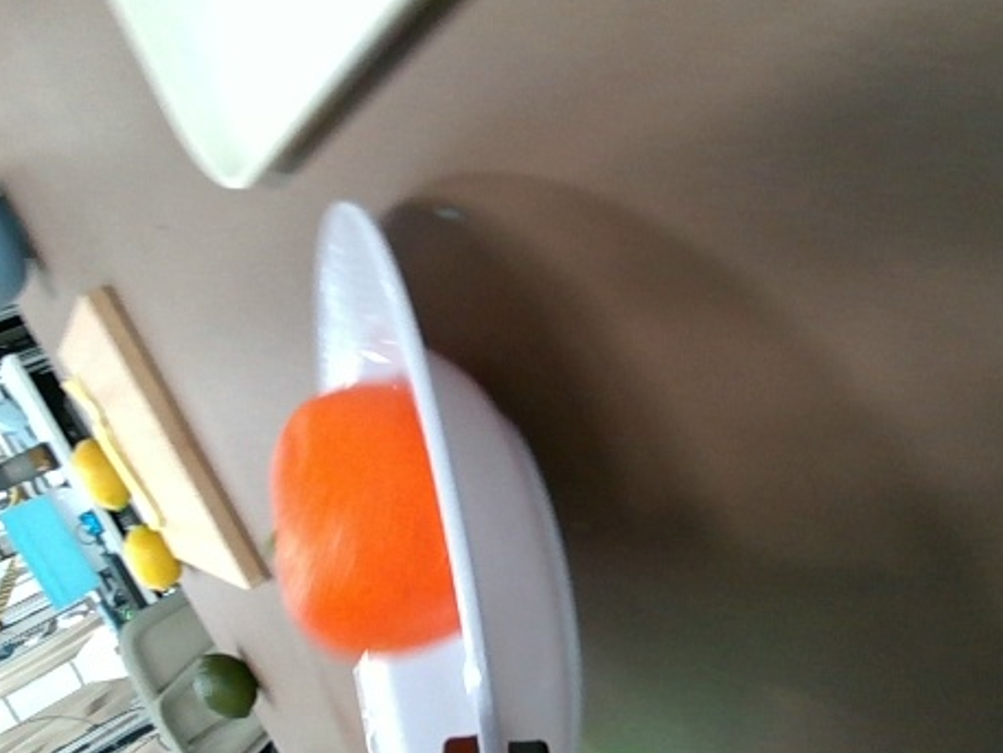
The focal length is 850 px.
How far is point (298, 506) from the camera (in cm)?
20.3
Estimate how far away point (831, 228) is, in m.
0.134
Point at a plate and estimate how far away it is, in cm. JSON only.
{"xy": [502, 679], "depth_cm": 14.7}
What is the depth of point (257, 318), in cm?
36.6
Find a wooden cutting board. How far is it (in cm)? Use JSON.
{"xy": [211, 541], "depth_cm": 65.9}
